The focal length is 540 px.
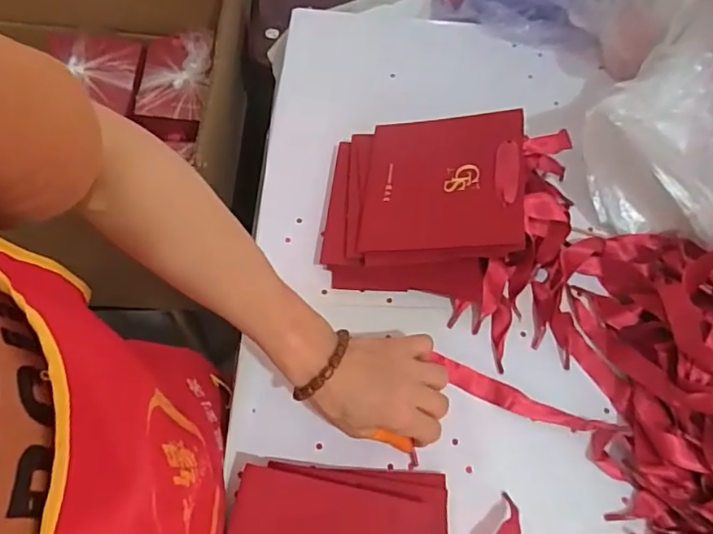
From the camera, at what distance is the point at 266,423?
1.444 ft

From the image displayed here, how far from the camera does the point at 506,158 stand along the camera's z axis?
46.2 centimetres

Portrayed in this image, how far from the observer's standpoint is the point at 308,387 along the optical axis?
1.247 ft

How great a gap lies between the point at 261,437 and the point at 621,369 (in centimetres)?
31.0

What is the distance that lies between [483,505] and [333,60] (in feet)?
1.636

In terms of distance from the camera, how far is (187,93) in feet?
2.661

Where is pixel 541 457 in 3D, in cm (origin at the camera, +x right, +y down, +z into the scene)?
(15.1, 15.5, 44.0)

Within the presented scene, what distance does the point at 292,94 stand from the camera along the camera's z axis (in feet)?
2.047

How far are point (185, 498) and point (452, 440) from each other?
0.222 m

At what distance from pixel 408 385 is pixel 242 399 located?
144mm

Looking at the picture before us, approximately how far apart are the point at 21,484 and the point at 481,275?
38.8cm

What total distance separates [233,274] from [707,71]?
460 mm

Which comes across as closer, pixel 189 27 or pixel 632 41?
pixel 632 41

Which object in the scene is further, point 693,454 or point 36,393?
point 693,454

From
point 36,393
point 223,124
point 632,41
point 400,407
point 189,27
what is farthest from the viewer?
point 223,124

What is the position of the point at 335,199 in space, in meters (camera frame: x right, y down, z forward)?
(-0.020, -0.065, 0.522)

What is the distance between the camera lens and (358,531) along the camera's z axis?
380 mm

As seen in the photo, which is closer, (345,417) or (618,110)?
(345,417)

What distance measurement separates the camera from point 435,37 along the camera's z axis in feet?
2.142

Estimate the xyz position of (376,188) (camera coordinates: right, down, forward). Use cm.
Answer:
(1.9, -7.3, 50.2)

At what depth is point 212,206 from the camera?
0.349m

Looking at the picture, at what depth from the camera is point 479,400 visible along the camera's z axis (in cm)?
45.4

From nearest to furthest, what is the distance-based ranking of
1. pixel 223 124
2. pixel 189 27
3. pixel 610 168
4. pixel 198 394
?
pixel 198 394
pixel 610 168
pixel 189 27
pixel 223 124
